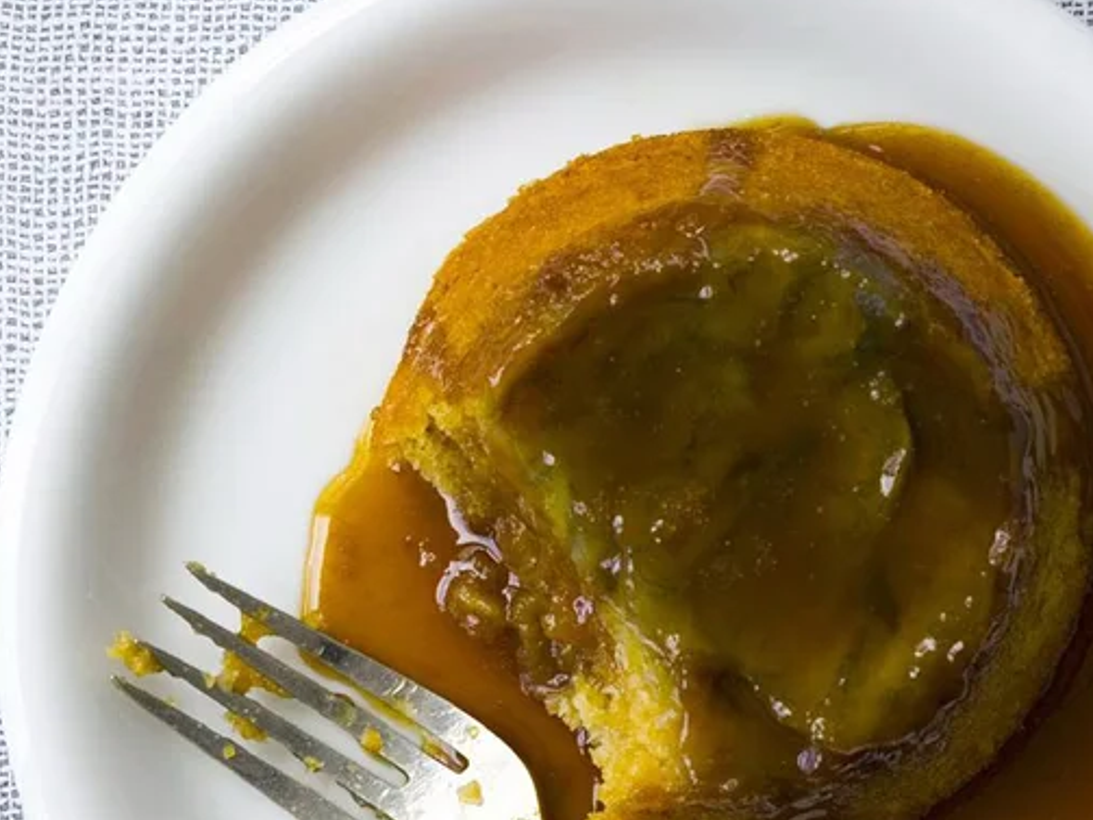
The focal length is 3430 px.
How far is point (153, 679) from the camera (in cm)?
41.1
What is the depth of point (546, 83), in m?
0.419
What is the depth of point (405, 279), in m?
0.419
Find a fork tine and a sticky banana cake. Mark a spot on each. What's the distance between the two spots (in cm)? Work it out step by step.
Fork tine: pixel (285, 788), depth ≈ 40.6 cm
Sticky banana cake: pixel (755, 481), depth ≈ 38.2 cm
Offset across the image ≈ 6.9 cm
Depth offset = 40.6 - 38.2 = 2.4 cm
Straight-line distance = sqrt(offset across the image^2 + depth offset^2) = sqrt(6.9^2 + 2.4^2) = 7.3 cm
